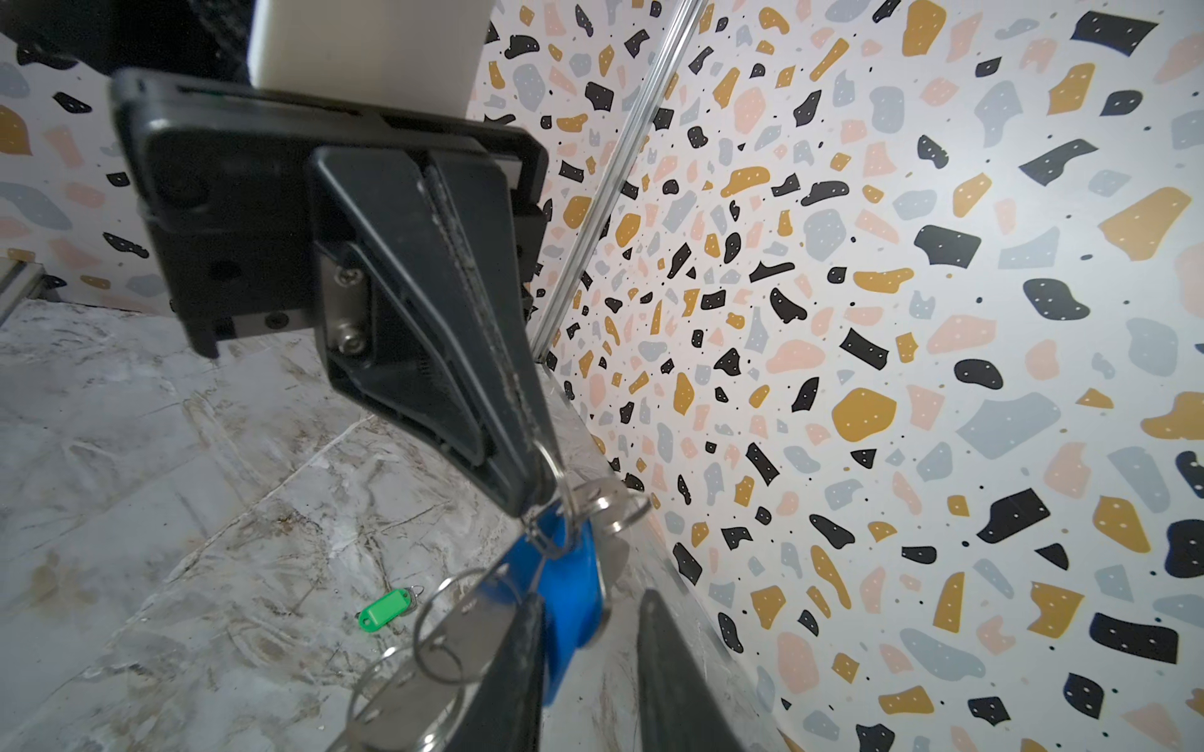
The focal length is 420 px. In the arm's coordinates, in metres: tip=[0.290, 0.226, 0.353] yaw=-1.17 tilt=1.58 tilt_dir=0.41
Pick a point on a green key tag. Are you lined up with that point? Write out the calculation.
Green key tag: pixel (395, 604)
Where the gripper would land if lowered straight down: (587, 612)
Error right in the picture ≈ -0.037 m
Error up in the picture ≈ 0.212 m
Picture right, in the arm's axes = (cos(yaw), sin(yaw)) = (cos(-1.17), sin(-1.17)) = (0.390, -0.921)
Picture up, in the arm's axes = (-sin(yaw), cos(yaw)) = (0.921, 0.390)
Move = error right · picture right + error up · picture up = -0.037 · (0.390, -0.921) + 0.212 · (0.921, 0.390) = (0.181, 0.117) m
Target = tip + move = (0.290, 0.226) + (0.181, 0.117) = (0.471, 0.343) m
Distance to move = √(0.181² + 0.117²) = 0.216 m
Lined up (within 0.02 m)? 0.216 ≥ 0.02, so no
